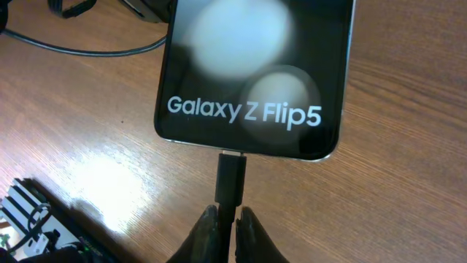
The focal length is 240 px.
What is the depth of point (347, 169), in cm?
25.7
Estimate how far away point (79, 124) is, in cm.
39.6
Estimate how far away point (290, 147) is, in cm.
8.2
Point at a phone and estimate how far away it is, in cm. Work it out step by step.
Position in the image: (253, 74)
Edge pixels: (164, 59), (345, 82)
Apparent size = √((345 - 164)² + (82 - 59)²) = 182 px
Physical size ≈ 7.2 cm
Depth = focal length × physical size / apparent size = 240 × 7.2 / 182 = 9.5 cm
